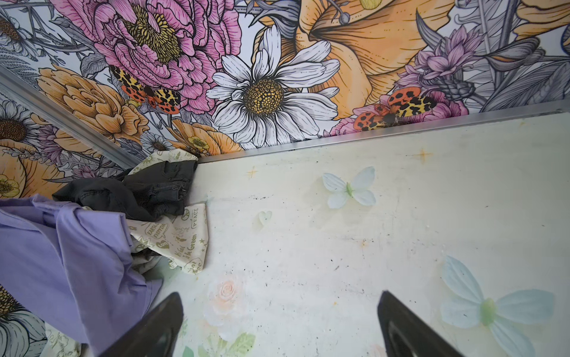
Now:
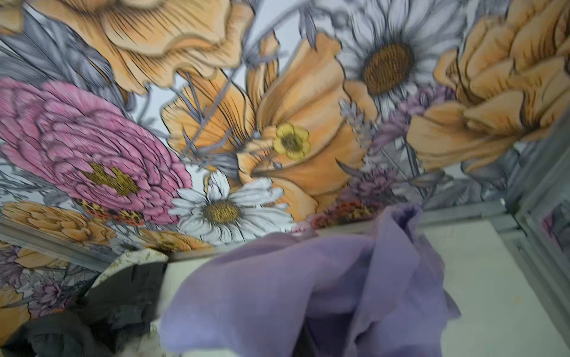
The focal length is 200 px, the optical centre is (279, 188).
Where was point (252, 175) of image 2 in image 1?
[311, 35]
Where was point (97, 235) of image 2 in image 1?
[129, 126]
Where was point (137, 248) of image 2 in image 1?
[167, 148]
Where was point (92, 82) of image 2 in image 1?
out of view
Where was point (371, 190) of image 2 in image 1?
[439, 70]
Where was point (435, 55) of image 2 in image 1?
out of view
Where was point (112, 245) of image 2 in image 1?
[143, 142]
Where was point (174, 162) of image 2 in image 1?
[227, 10]
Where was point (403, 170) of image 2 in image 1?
[490, 37]
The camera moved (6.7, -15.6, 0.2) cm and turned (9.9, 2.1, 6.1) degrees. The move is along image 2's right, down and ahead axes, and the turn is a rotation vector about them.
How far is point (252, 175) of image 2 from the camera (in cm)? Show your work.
Match in image 1: (311, 35)
Lens distortion: small, but non-square pixels can throw off triangulation
Depth by eye ~ 36.8 cm
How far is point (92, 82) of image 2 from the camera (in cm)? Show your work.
Match in image 1: out of view, so can't triangulate
Depth by eye ~ 25.9 cm
